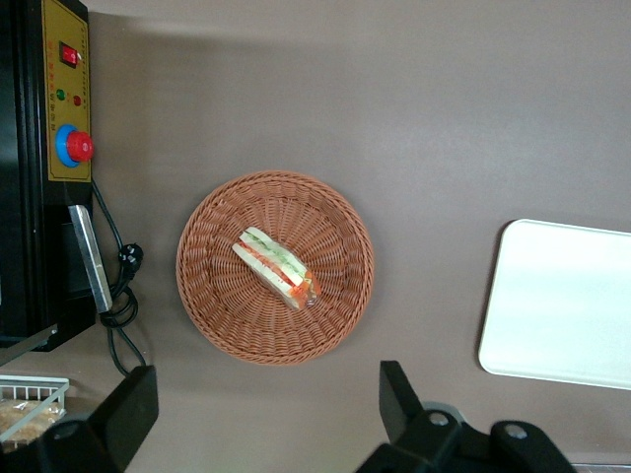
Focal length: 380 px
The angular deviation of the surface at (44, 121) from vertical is 1°.
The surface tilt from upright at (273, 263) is 44°.
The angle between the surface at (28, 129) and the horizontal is 52°.
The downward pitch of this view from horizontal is 83°.
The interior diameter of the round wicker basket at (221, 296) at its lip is 10.8 inches.
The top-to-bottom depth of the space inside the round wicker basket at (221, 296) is 1.7 inches.
